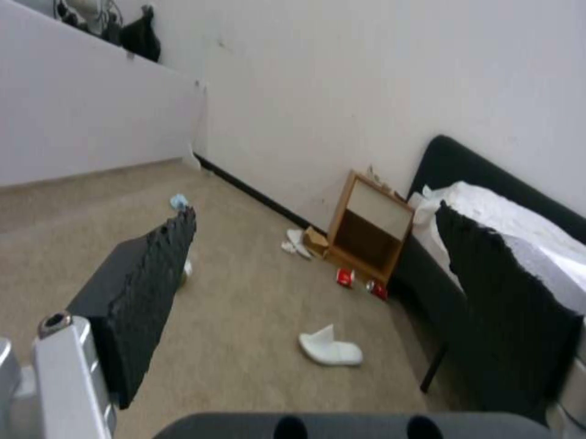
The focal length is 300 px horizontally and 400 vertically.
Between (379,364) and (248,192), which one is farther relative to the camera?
(248,192)

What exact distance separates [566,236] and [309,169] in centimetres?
146.8

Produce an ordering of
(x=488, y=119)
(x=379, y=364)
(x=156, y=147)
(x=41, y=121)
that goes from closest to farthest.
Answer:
1. (x=41, y=121)
2. (x=379, y=364)
3. (x=156, y=147)
4. (x=488, y=119)

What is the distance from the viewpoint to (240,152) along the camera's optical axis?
2.113m

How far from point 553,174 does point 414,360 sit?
4.811ft

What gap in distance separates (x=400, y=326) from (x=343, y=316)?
1.317 feet

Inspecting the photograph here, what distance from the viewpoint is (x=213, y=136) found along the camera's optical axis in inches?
83.29

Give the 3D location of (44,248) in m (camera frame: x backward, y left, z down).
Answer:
(-0.803, 0.687, 0.059)

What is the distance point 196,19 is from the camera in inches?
78.89

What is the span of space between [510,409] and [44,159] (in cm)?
156.4

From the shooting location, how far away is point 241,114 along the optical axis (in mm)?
2070

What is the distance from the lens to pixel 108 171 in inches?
52.43

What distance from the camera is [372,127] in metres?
1.993

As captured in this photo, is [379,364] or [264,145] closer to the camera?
[379,364]

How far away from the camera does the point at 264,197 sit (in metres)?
2.139

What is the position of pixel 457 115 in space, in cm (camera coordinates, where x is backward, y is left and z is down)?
(-192.1, -106.3, -51.1)

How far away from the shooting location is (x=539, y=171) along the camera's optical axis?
192.6 centimetres

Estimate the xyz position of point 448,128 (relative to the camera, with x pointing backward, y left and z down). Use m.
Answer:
(-1.940, -1.013, -0.452)

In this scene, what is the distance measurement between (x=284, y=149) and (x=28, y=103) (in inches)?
55.36

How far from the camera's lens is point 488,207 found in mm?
1643

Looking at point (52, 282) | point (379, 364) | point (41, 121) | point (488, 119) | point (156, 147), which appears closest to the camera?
point (52, 282)

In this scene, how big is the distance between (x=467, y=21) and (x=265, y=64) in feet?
4.228

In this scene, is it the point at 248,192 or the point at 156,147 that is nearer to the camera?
the point at 156,147
